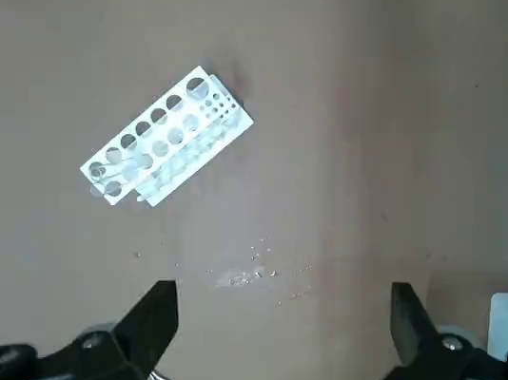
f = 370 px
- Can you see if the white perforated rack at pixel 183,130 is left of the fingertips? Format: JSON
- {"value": true}
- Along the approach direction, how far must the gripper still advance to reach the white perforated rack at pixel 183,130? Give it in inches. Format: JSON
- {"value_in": 14.0}
